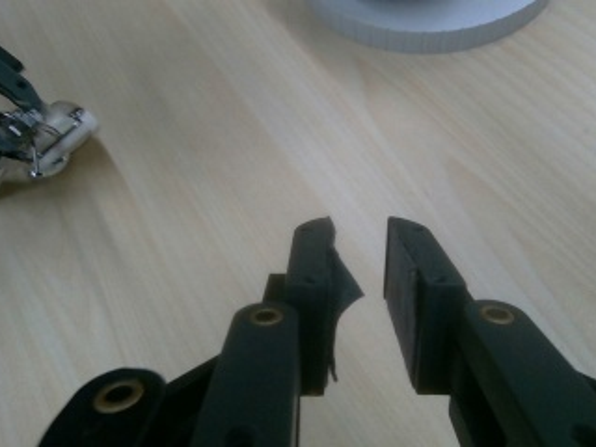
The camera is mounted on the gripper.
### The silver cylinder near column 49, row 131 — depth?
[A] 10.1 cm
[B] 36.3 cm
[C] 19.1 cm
C

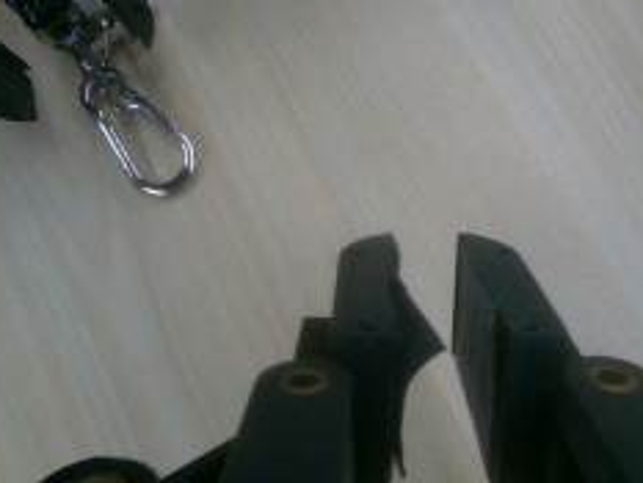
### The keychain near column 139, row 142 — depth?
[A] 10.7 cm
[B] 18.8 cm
B

